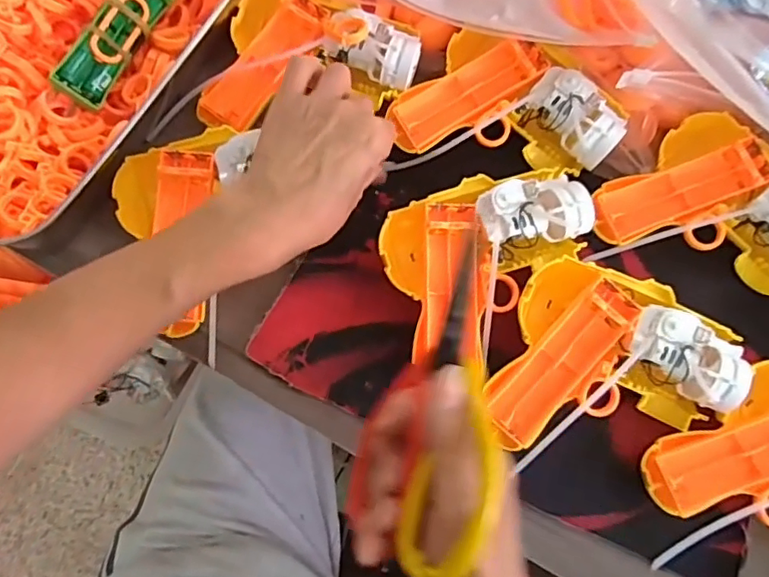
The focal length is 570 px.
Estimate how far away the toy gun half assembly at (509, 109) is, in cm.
40.5
